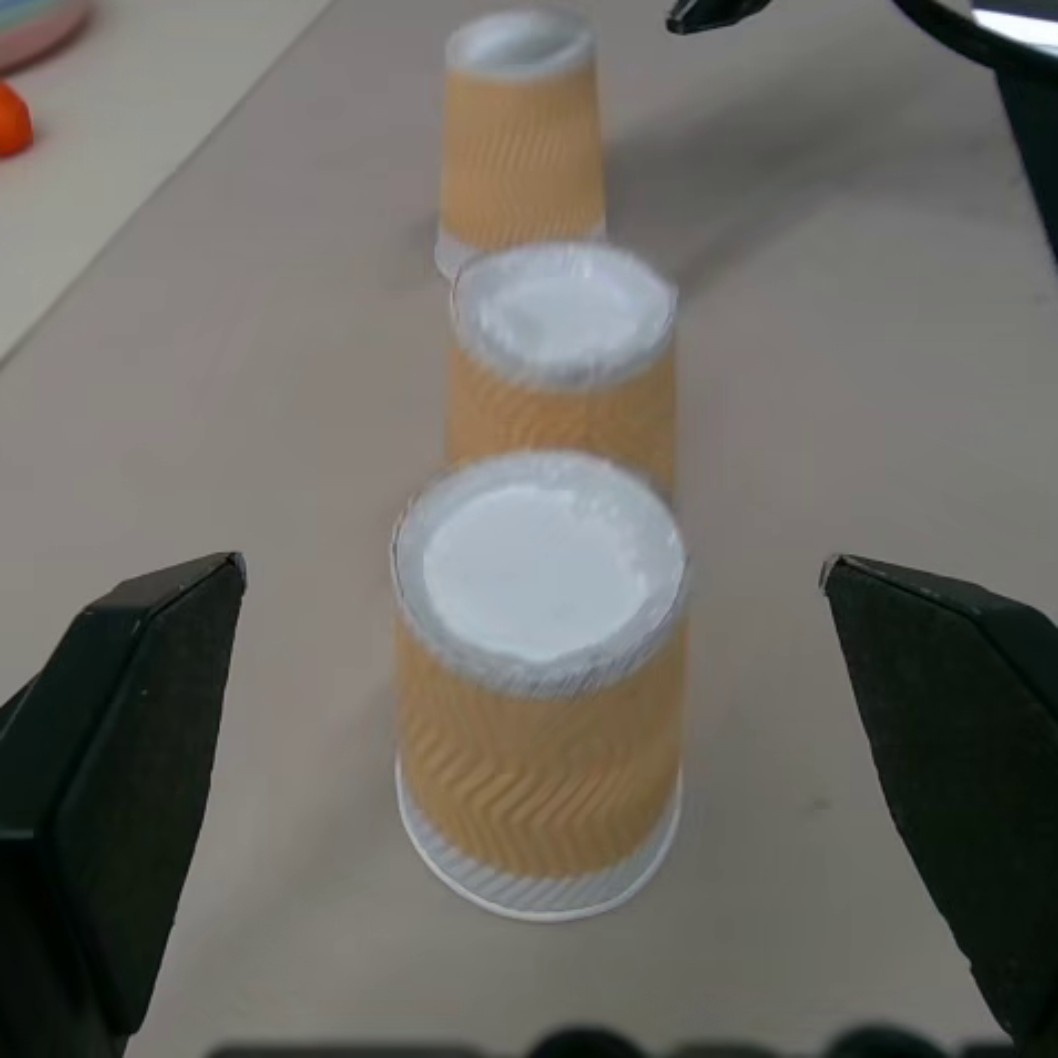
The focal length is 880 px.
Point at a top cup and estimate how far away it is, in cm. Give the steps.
Position in the image: (520, 160)
Opposite edges: (441, 146), (600, 135)
Span in pixels = sqrt((600 - 441)^2 + (146 - 135)^2) = 159 px
Real span ≈ 5.7 cm
Depth = focal length * real span / span in pixels = 880 * 5.7 / 159 = 31.5 cm
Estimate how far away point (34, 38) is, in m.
0.515
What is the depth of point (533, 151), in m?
0.298
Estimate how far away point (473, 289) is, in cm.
20.0
